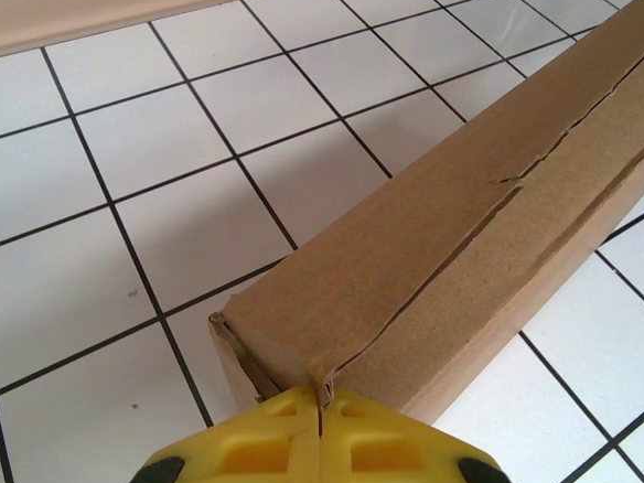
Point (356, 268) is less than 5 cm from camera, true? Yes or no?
no
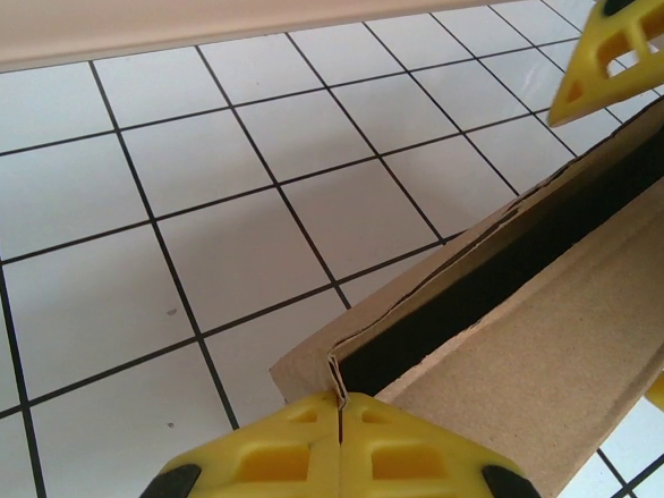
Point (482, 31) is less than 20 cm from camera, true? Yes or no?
no
